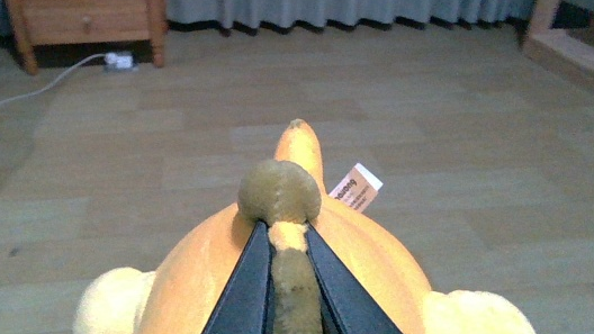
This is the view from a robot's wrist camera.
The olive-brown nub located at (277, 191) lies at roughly 95 millimeters from the camera.
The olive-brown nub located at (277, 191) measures 18 millimeters across.
